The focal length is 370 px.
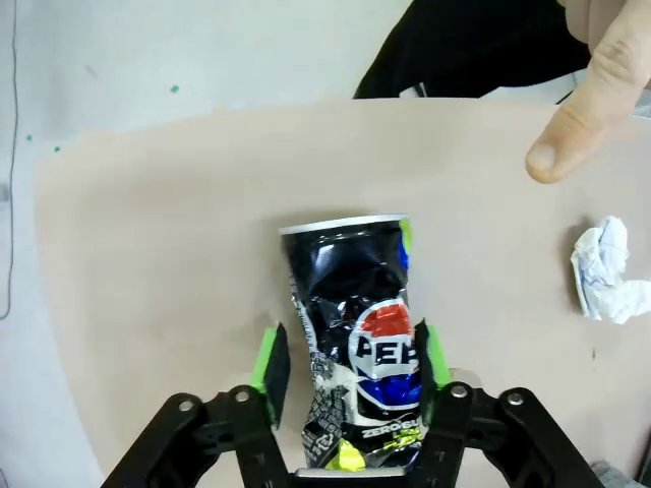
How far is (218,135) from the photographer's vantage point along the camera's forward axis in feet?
0.518

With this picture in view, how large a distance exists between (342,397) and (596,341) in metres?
0.193

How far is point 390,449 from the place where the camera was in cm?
13.4

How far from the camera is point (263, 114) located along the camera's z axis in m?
0.161

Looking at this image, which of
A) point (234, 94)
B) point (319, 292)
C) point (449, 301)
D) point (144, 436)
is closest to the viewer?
point (144, 436)

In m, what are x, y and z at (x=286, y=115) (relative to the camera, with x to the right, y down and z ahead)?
(-0.019, -0.062, 0.163)

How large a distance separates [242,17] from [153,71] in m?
0.330

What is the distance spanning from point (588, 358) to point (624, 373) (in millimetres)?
60

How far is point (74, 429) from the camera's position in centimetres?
83.3

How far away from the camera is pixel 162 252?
0.510ft

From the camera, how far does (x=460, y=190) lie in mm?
179

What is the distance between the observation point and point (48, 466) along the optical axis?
74.4 centimetres

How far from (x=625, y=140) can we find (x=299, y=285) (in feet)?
0.863

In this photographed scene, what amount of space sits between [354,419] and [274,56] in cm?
111.5

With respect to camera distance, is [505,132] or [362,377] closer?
[362,377]

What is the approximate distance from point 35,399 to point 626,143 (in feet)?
4.589

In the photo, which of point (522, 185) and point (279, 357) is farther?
point (522, 185)

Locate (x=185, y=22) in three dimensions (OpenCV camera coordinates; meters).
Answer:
(-0.457, -0.725, 0.964)

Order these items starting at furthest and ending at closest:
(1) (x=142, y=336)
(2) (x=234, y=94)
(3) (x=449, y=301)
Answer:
(2) (x=234, y=94), (3) (x=449, y=301), (1) (x=142, y=336)

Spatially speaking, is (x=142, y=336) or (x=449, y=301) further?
(x=449, y=301)

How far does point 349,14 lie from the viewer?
1053 mm

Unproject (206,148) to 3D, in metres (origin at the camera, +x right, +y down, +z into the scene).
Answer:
(-0.055, -0.046, 0.157)

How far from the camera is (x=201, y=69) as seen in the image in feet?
3.221
